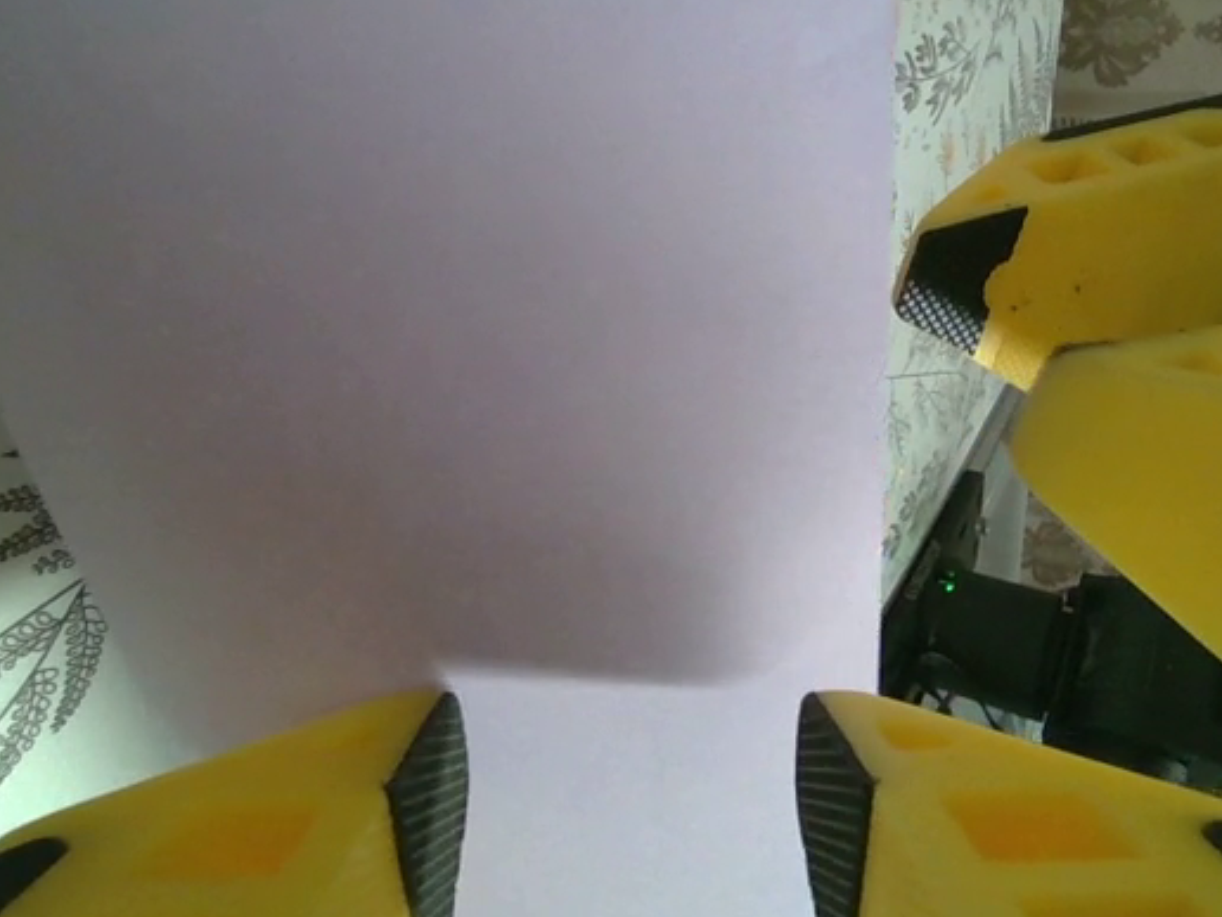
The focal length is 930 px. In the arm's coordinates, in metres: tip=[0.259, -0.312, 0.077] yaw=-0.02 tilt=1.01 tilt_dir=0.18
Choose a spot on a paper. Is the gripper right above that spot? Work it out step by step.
Paper: at (394, 197)
Spot straight below the gripper: (373, 630)
Offset right in the image ≈ -0.002 m
Offset up in the image ≈ 0.052 m
Image right, in the arm's axes = (cos(yaw), sin(yaw)) = (cos(-0.02), sin(-0.02)) = (1.000, -0.020)
Image up, in the arm's axes = (-sin(yaw), cos(yaw)) = (0.020, 1.000)
Move = offset right * image right + offset up * image up = -0.002 * (1.000, -0.020) + 0.052 * (0.020, 1.000) = (-0.001, 0.052) m
New position = tip + move = (0.259, -0.312) + (-0.001, 0.052) = (0.258, -0.260) m
Length of the move = sqrt((-0.001)^2 + 0.052^2) = 0.052 m
Lined up (within 0.02 m)? 0.052 >= 0.02, so no
